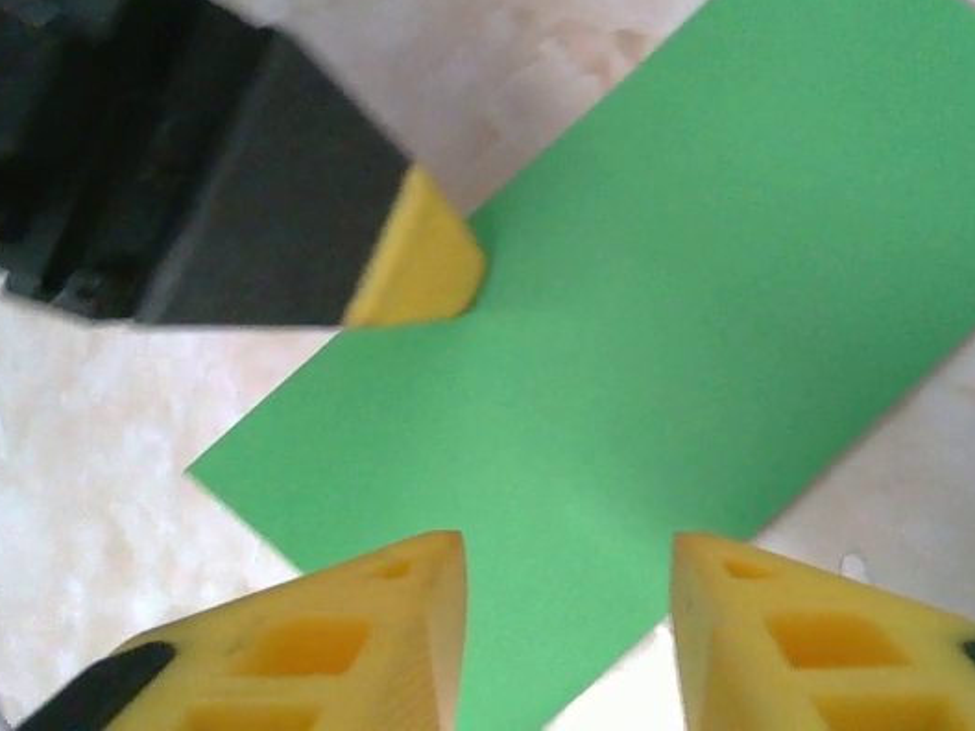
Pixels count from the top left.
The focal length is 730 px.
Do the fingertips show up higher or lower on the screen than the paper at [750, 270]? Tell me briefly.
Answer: The fingertips are lower in the image.
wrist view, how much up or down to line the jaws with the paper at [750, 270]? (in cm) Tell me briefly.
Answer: Looks like 0.4 centimetres up.
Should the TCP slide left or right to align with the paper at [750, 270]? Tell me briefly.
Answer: From what I can see, right.
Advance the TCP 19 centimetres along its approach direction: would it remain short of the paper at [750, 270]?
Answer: no
